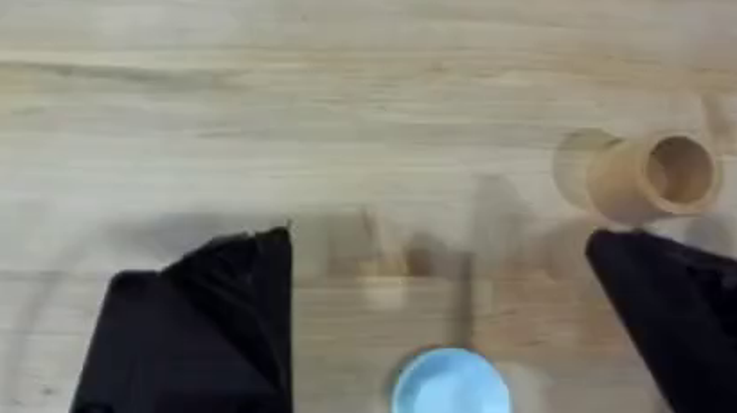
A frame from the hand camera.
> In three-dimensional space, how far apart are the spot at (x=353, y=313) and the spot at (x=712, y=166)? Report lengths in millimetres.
The distance is about 249 millimetres.
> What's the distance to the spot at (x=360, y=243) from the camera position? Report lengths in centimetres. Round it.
That's 45 centimetres.
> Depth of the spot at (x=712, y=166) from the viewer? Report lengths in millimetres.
Depth: 446 millimetres.
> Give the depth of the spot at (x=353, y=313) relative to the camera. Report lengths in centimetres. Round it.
Close to 45 centimetres.
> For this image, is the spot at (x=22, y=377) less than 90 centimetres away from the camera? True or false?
true
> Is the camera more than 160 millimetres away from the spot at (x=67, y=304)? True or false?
true
